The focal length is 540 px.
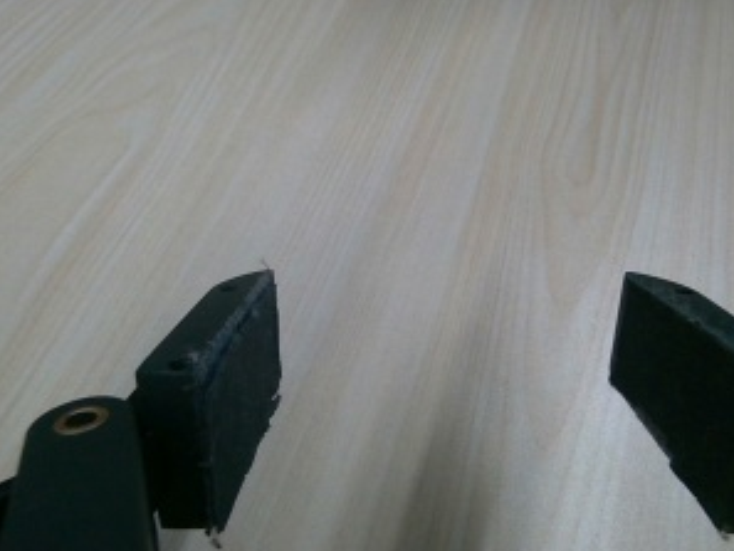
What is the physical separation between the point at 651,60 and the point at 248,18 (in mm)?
176

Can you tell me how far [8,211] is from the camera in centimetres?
18.5

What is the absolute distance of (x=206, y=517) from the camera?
0.074 meters

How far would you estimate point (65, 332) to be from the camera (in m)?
0.163

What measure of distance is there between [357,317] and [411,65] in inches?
4.60

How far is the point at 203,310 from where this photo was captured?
87 millimetres

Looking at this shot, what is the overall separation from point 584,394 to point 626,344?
2.44 inches

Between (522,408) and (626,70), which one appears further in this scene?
(626,70)

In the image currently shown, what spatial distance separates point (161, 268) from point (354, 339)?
6.6 cm

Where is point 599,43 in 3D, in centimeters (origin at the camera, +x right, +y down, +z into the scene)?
(10.2, -10.2, 22.9)

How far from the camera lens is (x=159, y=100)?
211 millimetres

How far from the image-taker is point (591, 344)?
6.28 inches

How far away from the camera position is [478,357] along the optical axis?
158 mm

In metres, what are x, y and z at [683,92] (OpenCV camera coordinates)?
(0.132, -0.076, 0.214)

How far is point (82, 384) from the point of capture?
15.5 cm

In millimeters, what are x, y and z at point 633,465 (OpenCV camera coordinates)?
(73, 52, 142)

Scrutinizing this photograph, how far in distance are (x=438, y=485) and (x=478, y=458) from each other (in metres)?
0.013

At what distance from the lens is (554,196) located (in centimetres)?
18.8

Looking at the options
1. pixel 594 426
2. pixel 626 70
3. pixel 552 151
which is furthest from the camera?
pixel 626 70

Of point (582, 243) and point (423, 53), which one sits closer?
point (582, 243)

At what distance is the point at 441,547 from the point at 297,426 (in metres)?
0.049

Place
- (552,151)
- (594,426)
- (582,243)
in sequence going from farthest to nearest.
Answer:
(552,151)
(582,243)
(594,426)

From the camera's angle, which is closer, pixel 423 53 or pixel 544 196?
pixel 544 196
